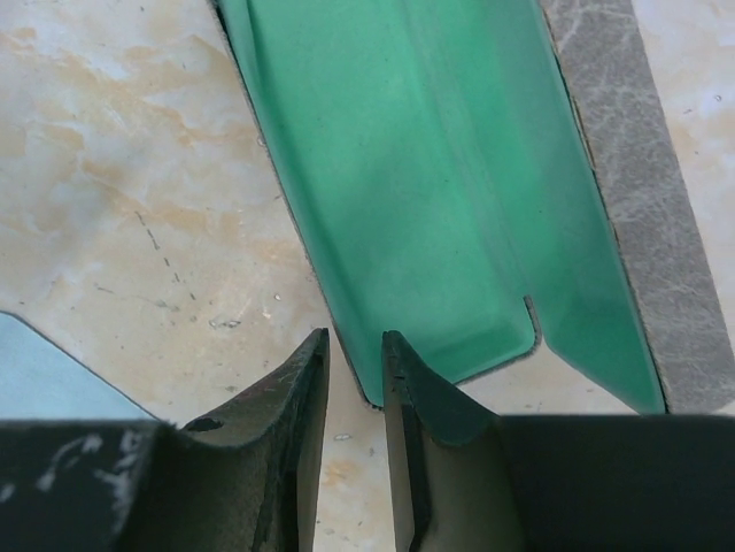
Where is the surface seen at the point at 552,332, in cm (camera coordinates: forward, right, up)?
(15.4, 6.4, -1.8)

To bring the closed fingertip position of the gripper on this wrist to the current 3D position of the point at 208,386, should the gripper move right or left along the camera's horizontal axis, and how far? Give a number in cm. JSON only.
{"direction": "left", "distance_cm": 5.6}

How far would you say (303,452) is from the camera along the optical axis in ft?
0.30

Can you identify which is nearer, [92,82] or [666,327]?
[666,327]

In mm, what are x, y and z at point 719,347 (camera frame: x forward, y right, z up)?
(88, 69, -13)

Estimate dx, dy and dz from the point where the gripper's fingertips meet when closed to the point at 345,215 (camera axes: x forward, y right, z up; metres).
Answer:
(0.013, -0.004, 0.043)

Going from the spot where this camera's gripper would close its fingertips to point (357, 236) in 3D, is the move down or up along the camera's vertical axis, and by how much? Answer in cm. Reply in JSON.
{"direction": "up", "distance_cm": 3.6}

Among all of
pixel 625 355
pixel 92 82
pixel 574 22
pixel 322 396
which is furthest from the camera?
pixel 92 82

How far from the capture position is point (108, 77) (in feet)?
0.51

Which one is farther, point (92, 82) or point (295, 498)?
point (92, 82)

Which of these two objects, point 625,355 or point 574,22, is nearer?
point 574,22

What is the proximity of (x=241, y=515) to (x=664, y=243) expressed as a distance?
0.09 m

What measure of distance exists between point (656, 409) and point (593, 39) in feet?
0.24

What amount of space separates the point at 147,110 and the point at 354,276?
0.307 ft

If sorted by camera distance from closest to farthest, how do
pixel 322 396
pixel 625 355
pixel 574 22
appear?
pixel 574 22, pixel 625 355, pixel 322 396

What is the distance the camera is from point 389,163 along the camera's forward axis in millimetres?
161

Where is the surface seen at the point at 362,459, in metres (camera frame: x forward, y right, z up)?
(0.175, -0.002, -0.070)

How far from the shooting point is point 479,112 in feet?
0.50

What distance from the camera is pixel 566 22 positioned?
0.08 metres

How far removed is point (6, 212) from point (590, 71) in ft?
0.61

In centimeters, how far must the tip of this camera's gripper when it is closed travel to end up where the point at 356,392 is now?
3.2

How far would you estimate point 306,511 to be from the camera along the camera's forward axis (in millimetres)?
99

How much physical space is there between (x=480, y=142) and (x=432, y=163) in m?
0.02

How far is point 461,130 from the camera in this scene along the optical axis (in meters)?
0.16

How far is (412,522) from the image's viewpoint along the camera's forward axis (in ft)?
0.26

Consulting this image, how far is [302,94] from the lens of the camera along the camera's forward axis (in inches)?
6.17

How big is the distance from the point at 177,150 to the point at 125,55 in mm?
36
